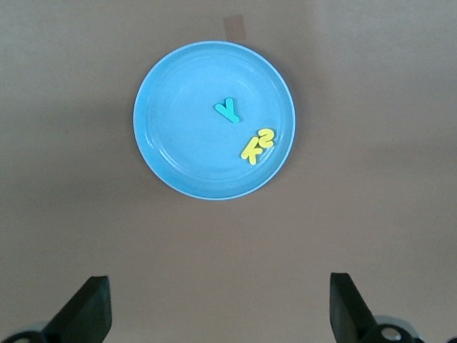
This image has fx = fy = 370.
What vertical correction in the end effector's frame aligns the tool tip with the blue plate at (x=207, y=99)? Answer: Up: 8.8 cm
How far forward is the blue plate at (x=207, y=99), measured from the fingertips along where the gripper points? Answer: Approx. 31.1 cm
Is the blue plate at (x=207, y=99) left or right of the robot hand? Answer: Left
